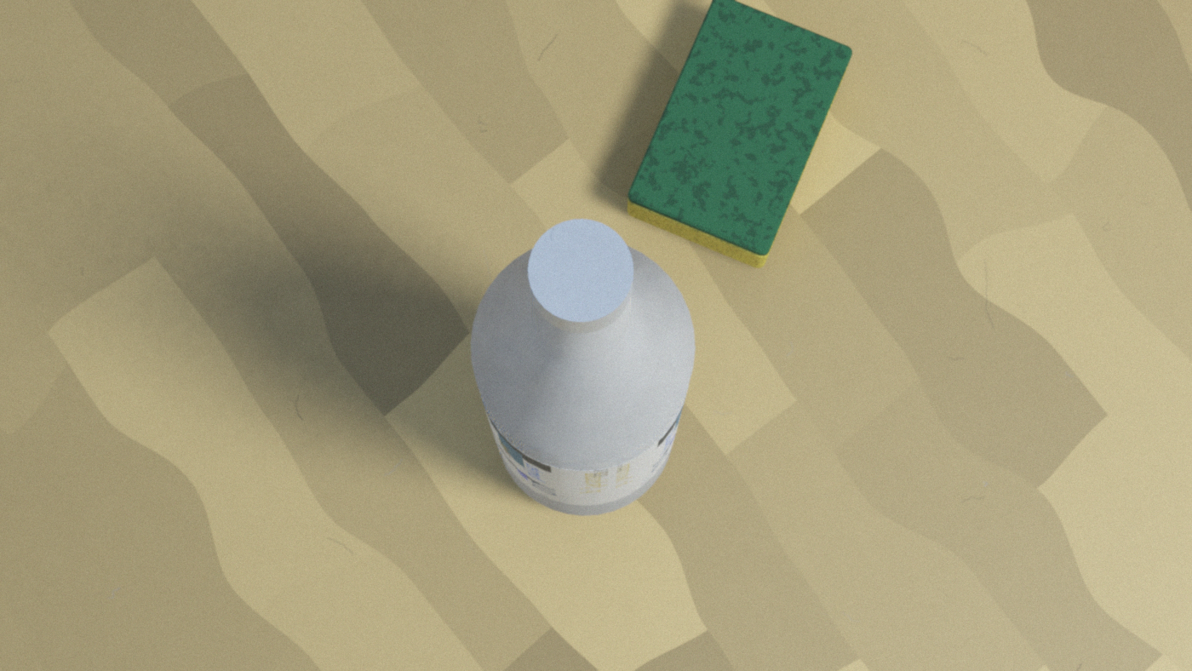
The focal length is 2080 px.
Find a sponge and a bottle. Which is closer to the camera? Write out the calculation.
Sponge: at (738, 131), depth: about 87.8 cm
Bottle: at (583, 368), depth: about 65.0 cm
Comparison: 65.0 < 87.8
Closer: bottle
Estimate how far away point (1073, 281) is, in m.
0.897
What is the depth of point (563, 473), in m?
0.744
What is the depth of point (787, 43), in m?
0.886
